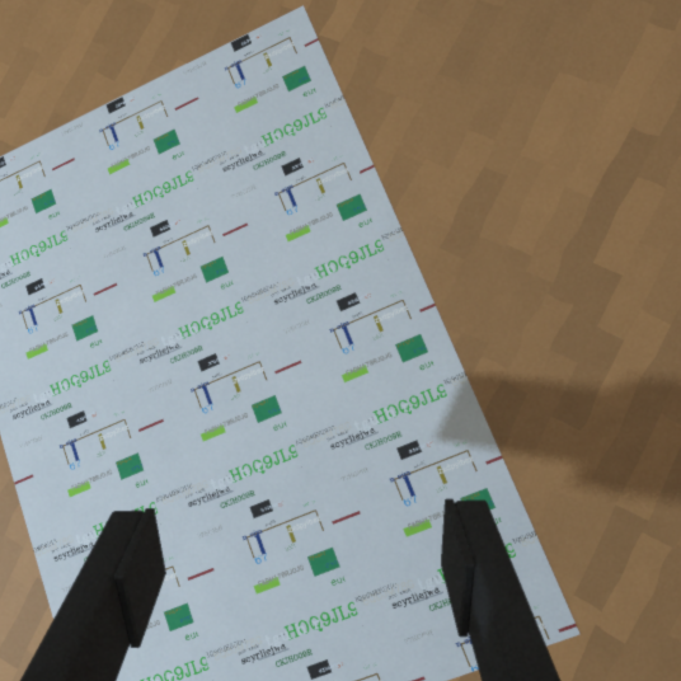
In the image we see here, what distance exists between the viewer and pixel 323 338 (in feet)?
0.79

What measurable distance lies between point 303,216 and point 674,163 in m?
0.16

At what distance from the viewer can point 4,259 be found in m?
0.27

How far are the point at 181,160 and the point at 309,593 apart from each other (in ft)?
0.67

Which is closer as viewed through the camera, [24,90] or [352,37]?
[352,37]

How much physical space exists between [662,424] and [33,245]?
292 mm

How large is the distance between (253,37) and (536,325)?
0.19 meters

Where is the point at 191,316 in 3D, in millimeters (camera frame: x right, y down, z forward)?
(-68, -11, 253)

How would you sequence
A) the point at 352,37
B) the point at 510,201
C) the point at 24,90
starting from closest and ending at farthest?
the point at 510,201 < the point at 352,37 < the point at 24,90

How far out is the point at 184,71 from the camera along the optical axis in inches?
10.58

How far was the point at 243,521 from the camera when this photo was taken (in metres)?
0.24

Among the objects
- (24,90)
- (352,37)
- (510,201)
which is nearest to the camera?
(510,201)

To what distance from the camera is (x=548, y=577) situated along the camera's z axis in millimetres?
216

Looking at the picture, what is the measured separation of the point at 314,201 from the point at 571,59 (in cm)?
12.6

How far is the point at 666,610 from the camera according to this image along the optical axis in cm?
20.8

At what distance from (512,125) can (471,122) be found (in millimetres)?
17

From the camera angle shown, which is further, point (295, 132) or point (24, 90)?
point (24, 90)

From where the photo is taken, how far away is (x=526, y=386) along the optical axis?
8.89 inches

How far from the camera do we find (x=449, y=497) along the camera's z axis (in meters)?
0.23

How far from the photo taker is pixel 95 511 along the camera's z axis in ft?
0.82

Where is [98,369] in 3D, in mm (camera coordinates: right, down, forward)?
(-113, 13, 257)

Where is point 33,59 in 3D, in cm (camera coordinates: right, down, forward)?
(-15.6, -14.3, 28.4)
